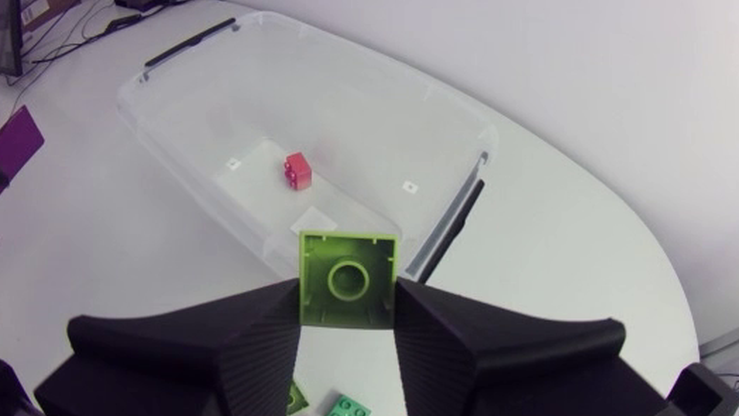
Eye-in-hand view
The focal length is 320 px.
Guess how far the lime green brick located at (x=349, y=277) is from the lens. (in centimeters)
9
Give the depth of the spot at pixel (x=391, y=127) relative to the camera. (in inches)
12
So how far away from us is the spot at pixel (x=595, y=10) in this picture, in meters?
0.32
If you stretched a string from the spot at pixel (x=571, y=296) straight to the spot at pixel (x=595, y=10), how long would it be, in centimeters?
42
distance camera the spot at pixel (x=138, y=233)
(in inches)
12
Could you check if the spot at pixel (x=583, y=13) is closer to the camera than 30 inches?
yes
